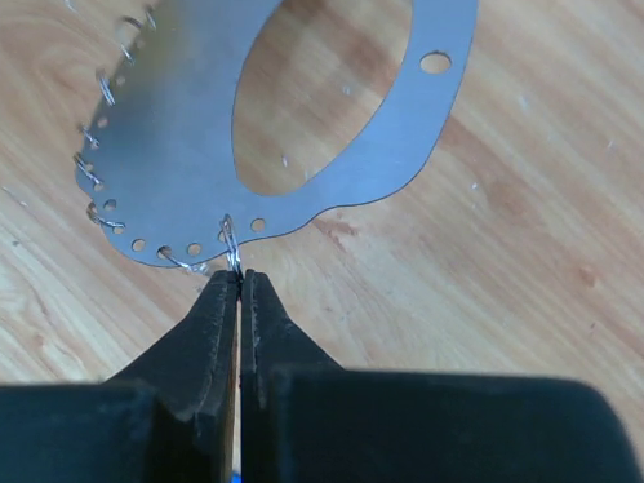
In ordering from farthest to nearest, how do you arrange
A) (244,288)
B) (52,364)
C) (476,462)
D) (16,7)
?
1. (52,364)
2. (16,7)
3. (244,288)
4. (476,462)

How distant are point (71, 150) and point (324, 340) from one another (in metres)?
0.140

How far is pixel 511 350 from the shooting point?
261 millimetres

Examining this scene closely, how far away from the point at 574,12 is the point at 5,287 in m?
0.275

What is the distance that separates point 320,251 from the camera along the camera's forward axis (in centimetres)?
24.7

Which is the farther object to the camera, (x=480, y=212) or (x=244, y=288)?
(x=480, y=212)

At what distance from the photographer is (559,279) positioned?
0.259 meters

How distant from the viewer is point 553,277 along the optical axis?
258 mm

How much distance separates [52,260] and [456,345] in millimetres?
184

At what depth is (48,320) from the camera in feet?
0.781

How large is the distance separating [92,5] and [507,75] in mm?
180

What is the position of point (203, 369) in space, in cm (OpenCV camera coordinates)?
(-1.8, 1.9, 8.2)

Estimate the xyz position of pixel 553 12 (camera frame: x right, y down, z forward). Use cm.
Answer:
(9.5, -9.6, 24.4)

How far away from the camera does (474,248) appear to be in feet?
0.831

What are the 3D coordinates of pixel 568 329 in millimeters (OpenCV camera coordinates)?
(106, 38, 262)

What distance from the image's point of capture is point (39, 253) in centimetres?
23.4

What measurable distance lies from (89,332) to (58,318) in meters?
0.016

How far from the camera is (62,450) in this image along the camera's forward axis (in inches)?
1.20

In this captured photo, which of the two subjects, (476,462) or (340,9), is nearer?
(476,462)

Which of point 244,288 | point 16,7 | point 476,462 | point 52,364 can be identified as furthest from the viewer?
point 52,364

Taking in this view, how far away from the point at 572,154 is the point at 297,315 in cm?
13.6

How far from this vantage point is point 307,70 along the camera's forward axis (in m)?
0.236

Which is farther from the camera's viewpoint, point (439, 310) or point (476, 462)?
point (439, 310)
